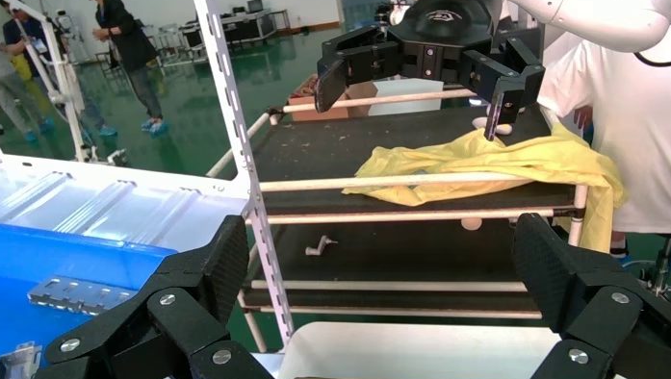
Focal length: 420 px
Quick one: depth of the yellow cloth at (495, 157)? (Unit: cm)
I'd estimate 112.0 centimeters.
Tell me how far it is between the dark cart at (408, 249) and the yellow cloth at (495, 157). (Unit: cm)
Straight line: 54.2 centimeters.
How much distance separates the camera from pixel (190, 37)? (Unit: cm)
I'd estimate 589.6 centimeters.
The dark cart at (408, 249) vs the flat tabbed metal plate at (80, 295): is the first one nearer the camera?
nope
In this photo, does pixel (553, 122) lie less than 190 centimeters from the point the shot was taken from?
yep
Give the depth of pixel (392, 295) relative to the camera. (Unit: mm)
I'd say 1376 millimeters.
